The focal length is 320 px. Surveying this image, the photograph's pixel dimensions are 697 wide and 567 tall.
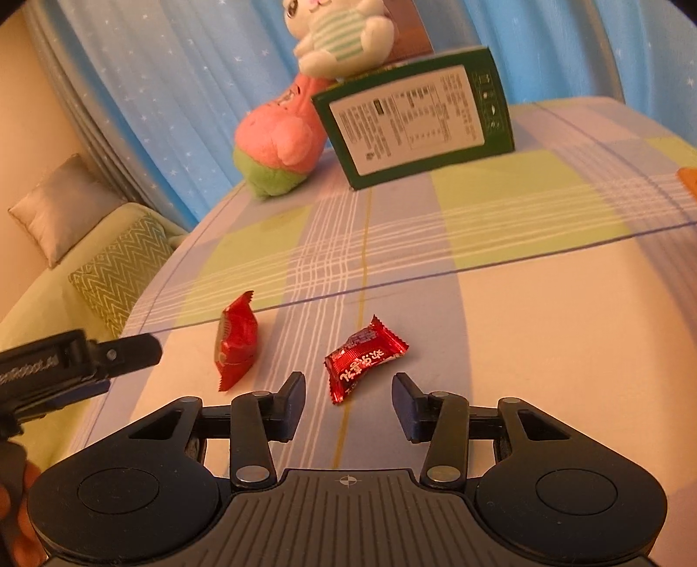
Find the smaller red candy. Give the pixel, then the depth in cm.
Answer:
[364,358], 18.6 cm

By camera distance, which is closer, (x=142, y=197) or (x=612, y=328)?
(x=612, y=328)

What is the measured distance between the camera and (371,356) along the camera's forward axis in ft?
0.609

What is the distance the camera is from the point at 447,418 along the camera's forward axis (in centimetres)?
8.0

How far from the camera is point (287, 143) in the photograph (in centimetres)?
37.5

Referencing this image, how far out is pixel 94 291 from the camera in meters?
0.868

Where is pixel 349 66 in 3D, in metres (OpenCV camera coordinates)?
(0.003, -0.260, 0.295)

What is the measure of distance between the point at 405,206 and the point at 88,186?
1.423 m

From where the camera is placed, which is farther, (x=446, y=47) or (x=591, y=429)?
(x=446, y=47)

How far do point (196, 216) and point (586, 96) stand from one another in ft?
4.475

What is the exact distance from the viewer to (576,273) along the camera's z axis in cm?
17.6

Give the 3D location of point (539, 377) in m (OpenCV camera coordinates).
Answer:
(0.100, 0.039, 0.146)

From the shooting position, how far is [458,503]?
0.157 ft

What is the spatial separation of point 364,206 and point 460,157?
124 mm

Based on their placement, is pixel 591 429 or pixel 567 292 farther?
pixel 567 292

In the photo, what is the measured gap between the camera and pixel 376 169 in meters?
0.351

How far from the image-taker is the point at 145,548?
32mm

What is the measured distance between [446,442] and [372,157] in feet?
1.107
